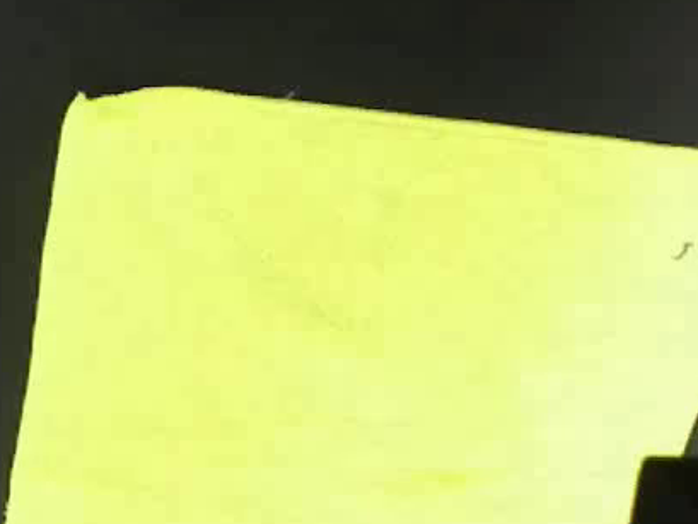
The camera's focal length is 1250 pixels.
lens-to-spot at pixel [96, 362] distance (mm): 609
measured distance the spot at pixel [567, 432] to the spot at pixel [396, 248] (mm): 126
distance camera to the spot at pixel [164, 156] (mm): 576
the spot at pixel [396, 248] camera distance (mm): 598
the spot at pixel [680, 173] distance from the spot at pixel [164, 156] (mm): 224
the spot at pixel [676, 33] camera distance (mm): 572
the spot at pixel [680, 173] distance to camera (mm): 595
